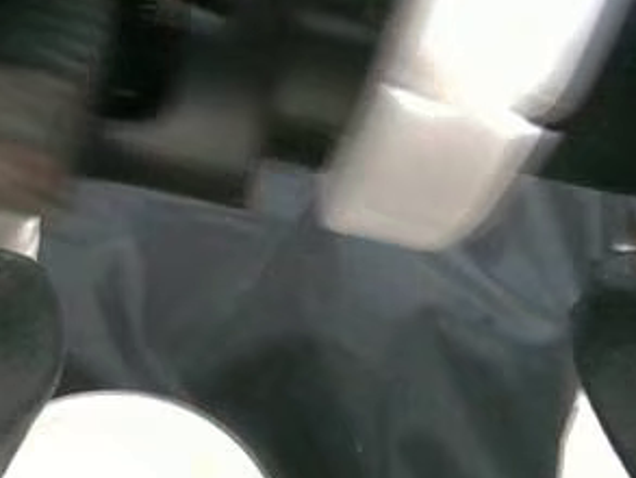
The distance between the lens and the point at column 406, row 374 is 0.264 m.
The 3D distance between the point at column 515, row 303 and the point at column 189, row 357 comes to 0.107 m.
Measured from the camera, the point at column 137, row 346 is 0.234 m away.
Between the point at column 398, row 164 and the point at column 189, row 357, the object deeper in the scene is the point at column 189, row 357.
